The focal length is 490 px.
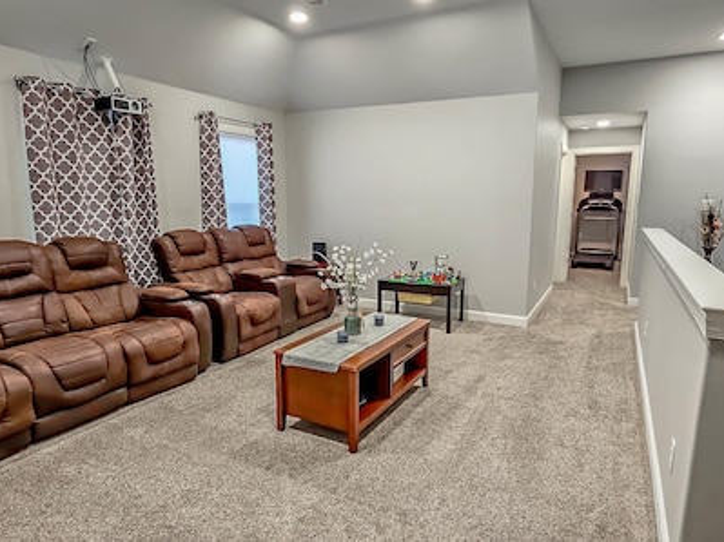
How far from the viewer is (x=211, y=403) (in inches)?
130

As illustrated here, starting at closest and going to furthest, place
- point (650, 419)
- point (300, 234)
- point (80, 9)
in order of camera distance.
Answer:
1. point (650, 419)
2. point (80, 9)
3. point (300, 234)

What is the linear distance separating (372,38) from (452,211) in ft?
6.38

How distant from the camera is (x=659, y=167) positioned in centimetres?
590

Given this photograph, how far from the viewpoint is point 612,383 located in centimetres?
368

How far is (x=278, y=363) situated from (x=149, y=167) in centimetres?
270

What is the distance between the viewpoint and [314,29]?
15.9ft

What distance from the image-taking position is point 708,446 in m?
1.43

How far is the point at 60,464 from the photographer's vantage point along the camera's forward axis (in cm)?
256

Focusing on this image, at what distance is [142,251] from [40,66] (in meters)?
1.66

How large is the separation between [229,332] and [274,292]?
731 millimetres

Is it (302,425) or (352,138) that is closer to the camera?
(302,425)

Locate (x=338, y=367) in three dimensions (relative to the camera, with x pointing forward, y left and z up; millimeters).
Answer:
(2640, 127, -514)

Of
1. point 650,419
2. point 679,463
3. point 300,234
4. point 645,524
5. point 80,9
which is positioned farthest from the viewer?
point 300,234

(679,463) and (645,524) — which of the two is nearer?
(679,463)

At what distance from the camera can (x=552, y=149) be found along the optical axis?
234 inches

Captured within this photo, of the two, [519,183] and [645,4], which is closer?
[645,4]

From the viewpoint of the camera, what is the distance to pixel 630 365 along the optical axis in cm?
406

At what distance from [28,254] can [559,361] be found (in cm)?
413

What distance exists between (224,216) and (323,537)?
4004mm

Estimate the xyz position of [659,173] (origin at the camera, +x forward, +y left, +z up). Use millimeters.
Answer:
(5912, -3545, 1169)

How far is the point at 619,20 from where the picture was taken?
443 centimetres

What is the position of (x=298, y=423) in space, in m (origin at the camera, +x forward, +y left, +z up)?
(3.03, 0.39, -0.93)
